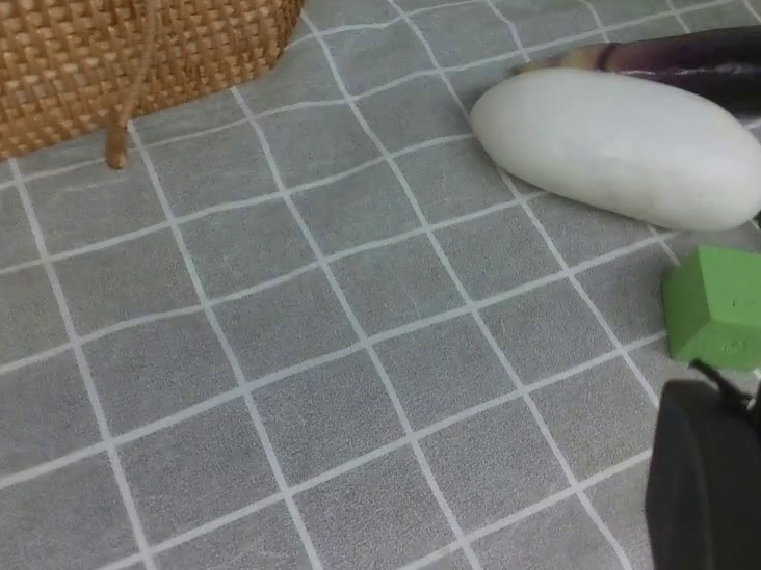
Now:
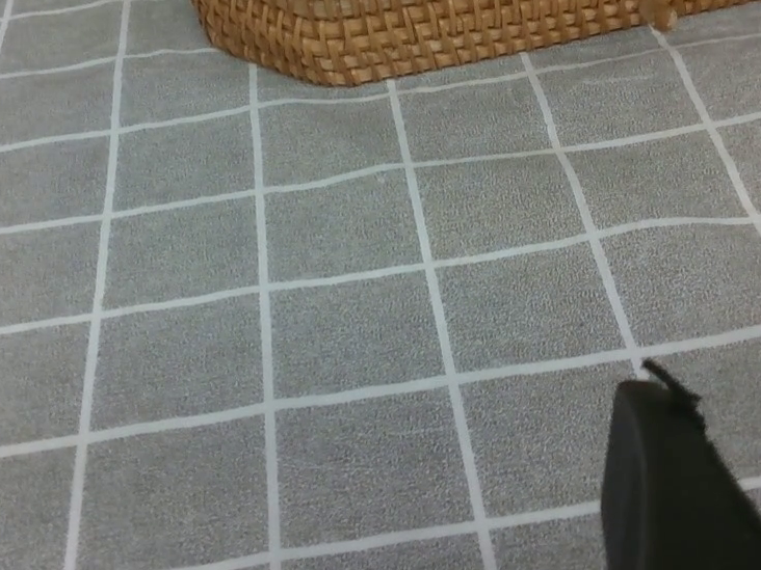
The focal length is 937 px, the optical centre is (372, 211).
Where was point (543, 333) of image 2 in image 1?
[34, 442]
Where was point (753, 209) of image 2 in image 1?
[204, 296]
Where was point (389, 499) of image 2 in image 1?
out of view
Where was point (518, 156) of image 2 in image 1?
[9, 271]
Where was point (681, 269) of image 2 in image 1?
[146, 362]
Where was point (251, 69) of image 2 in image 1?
out of view
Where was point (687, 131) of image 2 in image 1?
[155, 229]
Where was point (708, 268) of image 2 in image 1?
[167, 357]
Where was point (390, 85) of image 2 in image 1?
out of view
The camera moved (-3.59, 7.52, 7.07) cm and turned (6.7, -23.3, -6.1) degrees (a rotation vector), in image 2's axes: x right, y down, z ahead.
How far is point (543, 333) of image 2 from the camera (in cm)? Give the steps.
In image 1: (34, 442)
Lens distortion: small
With the camera's turn undone = (34, 442) rotated by (-6.7, 23.3, 6.1) degrees = (397, 528)
Disparity in y = 528 - 333 = 195 px
Pixels from centre = 528 - 211 = 317 px
Depth = (focal length * move down - pixels from centre * move ahead) / disparity = (937 * 7.52 - 317 * 7.07) / 195 = (7046.24 - 2241.19) / 195 = 4805.05 / 195 = 24.6 cm
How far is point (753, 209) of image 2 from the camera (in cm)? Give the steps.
In image 1: (204, 296)
Lens distortion: small
With the camera's turn undone = (204, 296) rotated by (-6.7, 23.3, 6.1) degrees = (576, 413)
Disparity in y = 413 - 209 = 204 px
Pixels from centre = 413 - 211 = 202 px
Depth = (focal length * move down - pixels from centre * move ahead) / disparity = (937 * 7.52 - 202 * 7.07) / 204 = (7046.24 - 1428.14) / 204 = 5618.1 / 204 = 27.5 cm
